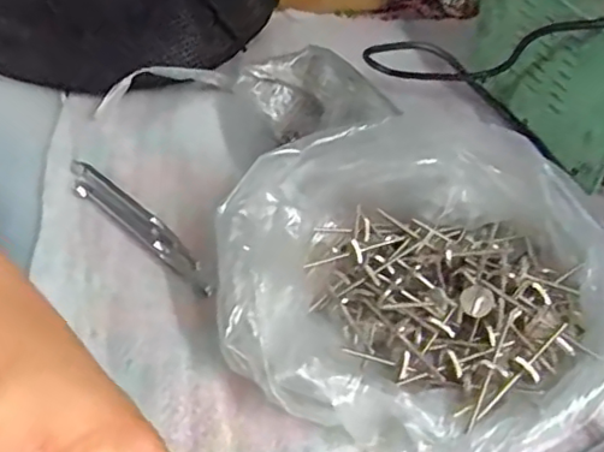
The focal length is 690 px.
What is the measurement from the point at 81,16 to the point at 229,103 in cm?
12.4

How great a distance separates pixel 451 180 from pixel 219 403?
0.530ft

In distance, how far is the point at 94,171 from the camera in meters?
0.423

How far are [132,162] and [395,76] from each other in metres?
0.195

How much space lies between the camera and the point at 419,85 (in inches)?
19.36

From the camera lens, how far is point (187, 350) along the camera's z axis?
33.4 cm

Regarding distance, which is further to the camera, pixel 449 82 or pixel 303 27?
pixel 303 27

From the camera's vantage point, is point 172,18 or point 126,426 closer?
point 126,426

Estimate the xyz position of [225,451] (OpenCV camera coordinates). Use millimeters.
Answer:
(-33, 97, 296)

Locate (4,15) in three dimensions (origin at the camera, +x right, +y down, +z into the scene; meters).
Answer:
(-0.217, -0.154, 0.502)

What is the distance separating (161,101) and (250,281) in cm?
21.8

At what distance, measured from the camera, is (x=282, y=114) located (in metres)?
0.476

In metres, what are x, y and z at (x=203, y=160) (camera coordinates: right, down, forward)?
(-0.062, -0.042, 0.439)

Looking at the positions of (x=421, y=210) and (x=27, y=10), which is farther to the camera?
(x=27, y=10)

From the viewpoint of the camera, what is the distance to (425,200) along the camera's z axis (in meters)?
0.370

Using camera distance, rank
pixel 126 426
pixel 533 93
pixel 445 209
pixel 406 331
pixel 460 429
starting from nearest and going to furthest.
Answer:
pixel 126 426 → pixel 460 429 → pixel 406 331 → pixel 445 209 → pixel 533 93

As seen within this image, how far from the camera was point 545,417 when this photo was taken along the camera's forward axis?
28.7 cm

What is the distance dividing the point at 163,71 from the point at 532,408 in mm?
320

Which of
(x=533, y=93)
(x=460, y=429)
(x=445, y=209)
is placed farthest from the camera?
(x=533, y=93)

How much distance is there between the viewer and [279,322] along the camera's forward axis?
311 millimetres

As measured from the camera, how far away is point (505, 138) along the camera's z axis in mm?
356

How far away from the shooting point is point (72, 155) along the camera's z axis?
0.437 meters

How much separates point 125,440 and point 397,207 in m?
0.220
